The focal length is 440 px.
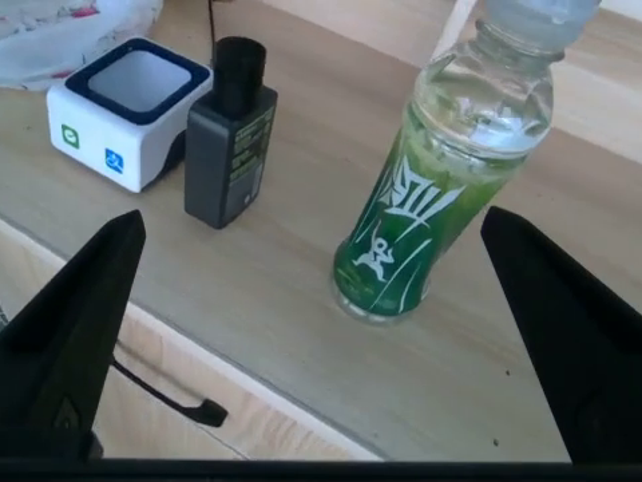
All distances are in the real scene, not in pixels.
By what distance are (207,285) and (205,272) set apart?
0.040 feet

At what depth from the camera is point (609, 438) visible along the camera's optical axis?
0.267 feet

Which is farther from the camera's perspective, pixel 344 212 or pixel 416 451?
pixel 344 212

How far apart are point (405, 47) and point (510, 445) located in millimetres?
508

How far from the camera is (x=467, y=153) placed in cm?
21.2

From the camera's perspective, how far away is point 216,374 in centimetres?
31.0

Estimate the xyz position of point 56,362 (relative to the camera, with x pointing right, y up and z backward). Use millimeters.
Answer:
(-45, -21, -73)

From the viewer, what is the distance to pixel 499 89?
0.665 ft

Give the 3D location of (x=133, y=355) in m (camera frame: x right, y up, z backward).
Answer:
(-0.160, -0.098, -0.368)

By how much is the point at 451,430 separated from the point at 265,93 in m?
0.26

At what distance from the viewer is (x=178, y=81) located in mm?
365

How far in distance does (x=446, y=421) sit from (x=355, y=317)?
88mm

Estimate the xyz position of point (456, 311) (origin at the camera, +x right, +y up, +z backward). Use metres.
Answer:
(0.105, -0.055, -0.356)

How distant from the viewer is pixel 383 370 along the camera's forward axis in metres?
0.31

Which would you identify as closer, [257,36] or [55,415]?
[55,415]

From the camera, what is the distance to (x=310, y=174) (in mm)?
423

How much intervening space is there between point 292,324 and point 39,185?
0.758 feet

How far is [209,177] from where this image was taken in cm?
31.0

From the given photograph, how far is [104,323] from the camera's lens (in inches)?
3.68

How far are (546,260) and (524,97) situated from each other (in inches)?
4.95

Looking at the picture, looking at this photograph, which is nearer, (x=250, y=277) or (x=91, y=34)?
(x=250, y=277)

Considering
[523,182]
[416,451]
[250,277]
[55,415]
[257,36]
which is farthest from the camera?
[257,36]

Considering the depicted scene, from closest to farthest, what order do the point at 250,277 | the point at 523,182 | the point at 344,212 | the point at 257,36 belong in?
the point at 250,277, the point at 344,212, the point at 523,182, the point at 257,36
